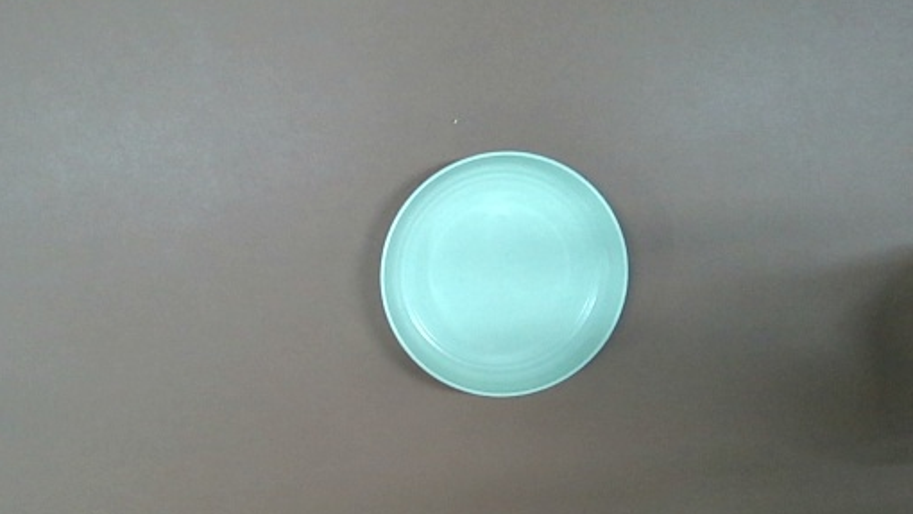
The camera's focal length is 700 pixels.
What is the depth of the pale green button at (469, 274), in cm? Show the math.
Actual size ~ 18.2 cm
Edge pixels: (382, 274), (627, 274)
Apparent size = 627 - 382 = 245 px
Distance from the camera = focal length * actual size / apparent size = 700 * 18.2 / 245 = 52.0 cm
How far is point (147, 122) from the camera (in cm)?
52.6
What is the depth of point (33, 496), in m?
0.576
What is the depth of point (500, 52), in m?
0.512
